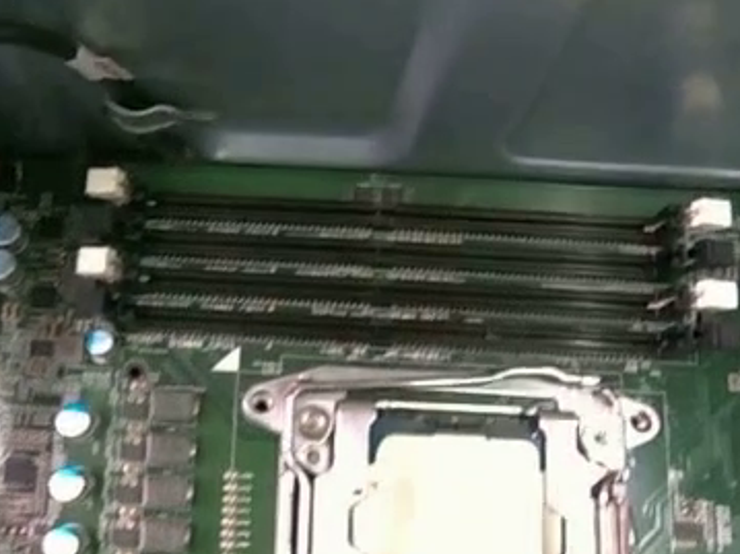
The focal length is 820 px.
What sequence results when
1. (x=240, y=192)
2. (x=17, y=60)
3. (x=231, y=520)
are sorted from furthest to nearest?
(x=240, y=192), (x=231, y=520), (x=17, y=60)

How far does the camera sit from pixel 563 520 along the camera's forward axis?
7.76 inches

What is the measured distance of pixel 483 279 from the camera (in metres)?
0.217

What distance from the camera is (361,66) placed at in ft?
0.592

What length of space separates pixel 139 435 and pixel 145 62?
8.8 centimetres

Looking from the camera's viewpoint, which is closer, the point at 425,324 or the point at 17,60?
the point at 17,60

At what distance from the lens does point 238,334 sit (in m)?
0.205

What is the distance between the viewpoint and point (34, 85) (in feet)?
0.591

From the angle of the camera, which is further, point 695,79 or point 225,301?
point 225,301

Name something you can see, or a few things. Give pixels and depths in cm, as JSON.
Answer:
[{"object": "pale silvery square cpu", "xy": [460, 534], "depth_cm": 19.2}]

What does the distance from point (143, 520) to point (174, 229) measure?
0.239ft

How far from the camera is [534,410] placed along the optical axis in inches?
8.09

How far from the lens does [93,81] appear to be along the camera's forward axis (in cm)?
18.0

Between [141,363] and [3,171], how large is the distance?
65 millimetres

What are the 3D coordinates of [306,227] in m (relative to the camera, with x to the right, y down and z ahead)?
(-0.017, -0.013, 0.215)

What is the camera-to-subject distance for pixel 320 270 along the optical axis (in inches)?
8.34

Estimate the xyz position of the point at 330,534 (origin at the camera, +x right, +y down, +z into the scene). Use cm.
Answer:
(-0.9, 6.1, 18.9)

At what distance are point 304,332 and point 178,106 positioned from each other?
6.4cm
